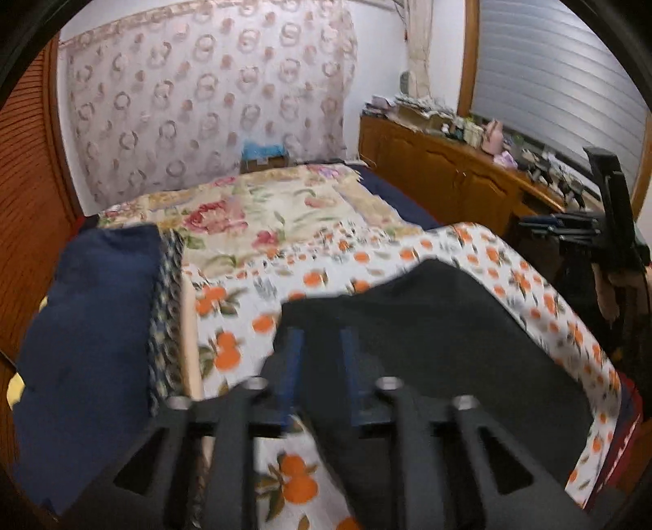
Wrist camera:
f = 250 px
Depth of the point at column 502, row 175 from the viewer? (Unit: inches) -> 39.3 in
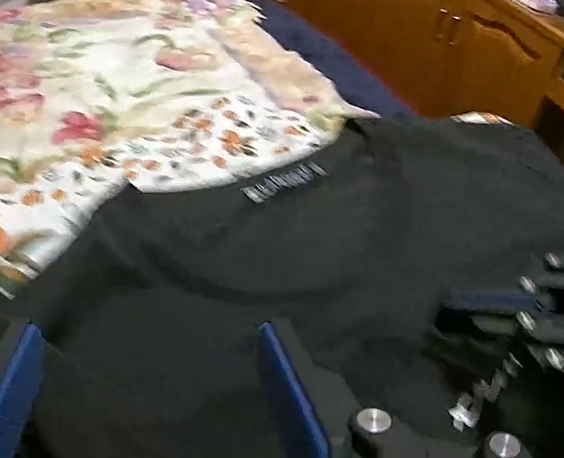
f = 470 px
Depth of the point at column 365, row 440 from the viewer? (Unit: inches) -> 3.0 in
